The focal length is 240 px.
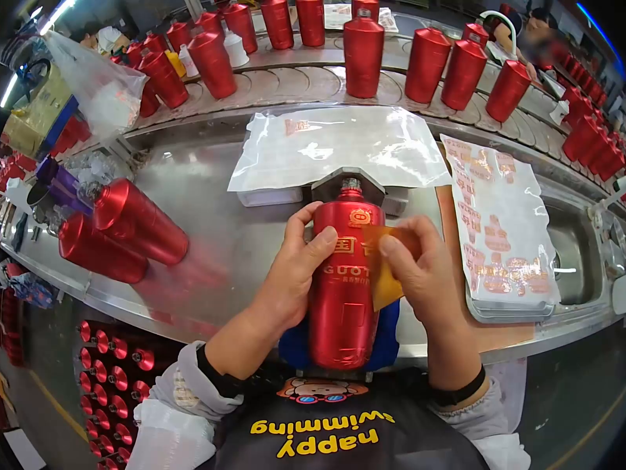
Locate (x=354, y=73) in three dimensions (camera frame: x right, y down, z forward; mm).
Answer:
(93, -345, 427)

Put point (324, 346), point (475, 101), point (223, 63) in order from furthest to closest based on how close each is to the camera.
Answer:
1. point (475, 101)
2. point (223, 63)
3. point (324, 346)

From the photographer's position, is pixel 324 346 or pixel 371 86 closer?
pixel 324 346

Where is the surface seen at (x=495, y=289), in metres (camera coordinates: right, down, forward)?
(0.321, 0.090, 0.326)

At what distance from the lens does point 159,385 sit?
0.703 feet

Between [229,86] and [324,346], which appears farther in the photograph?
[229,86]

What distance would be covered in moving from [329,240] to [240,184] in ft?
0.632

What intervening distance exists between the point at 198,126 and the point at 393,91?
0.477 m

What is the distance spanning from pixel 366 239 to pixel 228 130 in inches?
18.01

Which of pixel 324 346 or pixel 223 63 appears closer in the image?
pixel 324 346

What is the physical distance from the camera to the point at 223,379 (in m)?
0.227

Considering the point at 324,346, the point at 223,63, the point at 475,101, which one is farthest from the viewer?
the point at 475,101

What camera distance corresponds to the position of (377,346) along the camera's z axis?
278 millimetres

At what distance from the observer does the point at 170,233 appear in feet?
1.123

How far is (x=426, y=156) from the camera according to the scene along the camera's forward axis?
13.94 inches

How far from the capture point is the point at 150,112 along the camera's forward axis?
0.543 m

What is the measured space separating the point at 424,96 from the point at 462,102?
105 millimetres

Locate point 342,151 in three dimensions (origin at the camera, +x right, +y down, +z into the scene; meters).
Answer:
(0.049, -0.138, 0.382)

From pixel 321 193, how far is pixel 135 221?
258 mm

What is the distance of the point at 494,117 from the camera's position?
45.9 centimetres

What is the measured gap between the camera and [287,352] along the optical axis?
301mm

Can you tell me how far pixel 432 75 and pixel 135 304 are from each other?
79.8 centimetres

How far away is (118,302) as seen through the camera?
1.219 ft
